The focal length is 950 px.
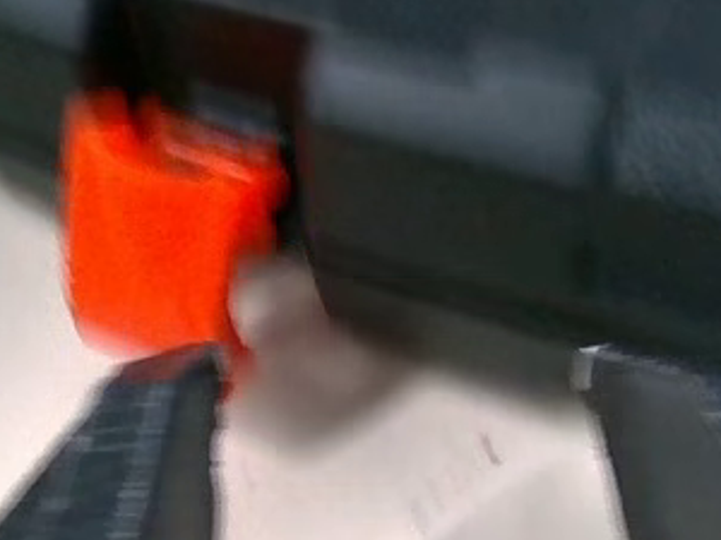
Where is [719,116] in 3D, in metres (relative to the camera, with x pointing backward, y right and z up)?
(-0.116, 0.043, 0.018)

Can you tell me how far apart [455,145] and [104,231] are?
0.163 ft

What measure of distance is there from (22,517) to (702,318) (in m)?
0.091

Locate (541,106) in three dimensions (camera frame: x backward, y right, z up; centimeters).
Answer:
(-12.1, 2.2, 2.0)

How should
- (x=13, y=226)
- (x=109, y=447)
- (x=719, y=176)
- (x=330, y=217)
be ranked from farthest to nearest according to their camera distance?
(x=13, y=226) → (x=330, y=217) → (x=719, y=176) → (x=109, y=447)

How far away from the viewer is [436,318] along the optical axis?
15.2cm

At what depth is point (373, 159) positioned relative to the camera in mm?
130

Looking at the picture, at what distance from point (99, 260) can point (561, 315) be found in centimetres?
6.6

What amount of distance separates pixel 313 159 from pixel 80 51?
40 mm

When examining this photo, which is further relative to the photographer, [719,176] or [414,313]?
[414,313]

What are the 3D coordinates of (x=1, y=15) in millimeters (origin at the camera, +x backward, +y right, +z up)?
(-150, -56, 39)

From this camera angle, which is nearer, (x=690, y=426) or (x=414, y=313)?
(x=690, y=426)

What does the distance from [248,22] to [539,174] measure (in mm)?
46

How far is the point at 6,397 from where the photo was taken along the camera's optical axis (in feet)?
0.523

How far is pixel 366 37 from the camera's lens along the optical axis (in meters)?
0.132

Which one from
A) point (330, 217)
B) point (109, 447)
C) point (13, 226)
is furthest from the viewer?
point (13, 226)

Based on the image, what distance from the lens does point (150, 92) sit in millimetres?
148

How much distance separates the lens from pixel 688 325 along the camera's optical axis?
12.8 cm

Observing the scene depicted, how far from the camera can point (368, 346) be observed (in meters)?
0.162

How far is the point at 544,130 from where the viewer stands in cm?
12.0

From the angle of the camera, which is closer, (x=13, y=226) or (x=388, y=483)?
(x=388, y=483)

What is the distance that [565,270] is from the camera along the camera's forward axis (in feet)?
0.430

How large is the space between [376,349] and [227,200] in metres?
0.047
